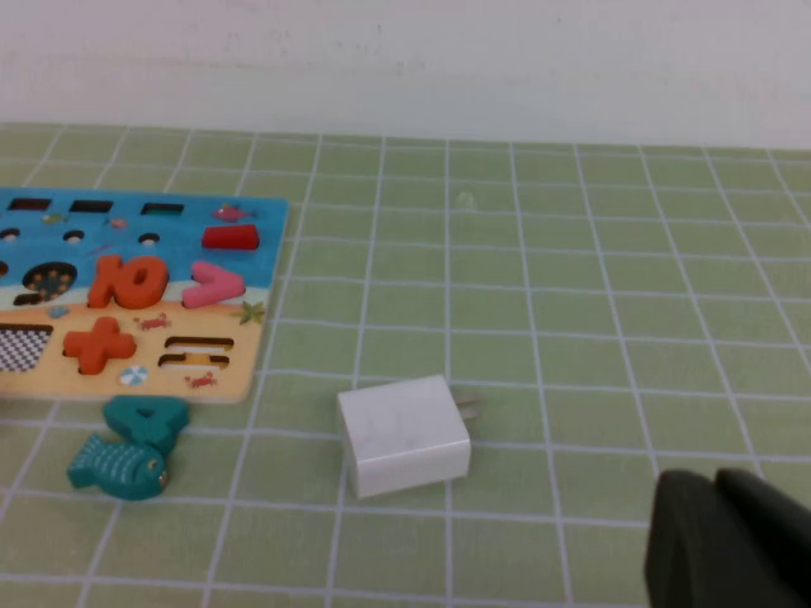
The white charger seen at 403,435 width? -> 0.056 m.
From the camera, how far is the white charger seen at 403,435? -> 0.348 m.
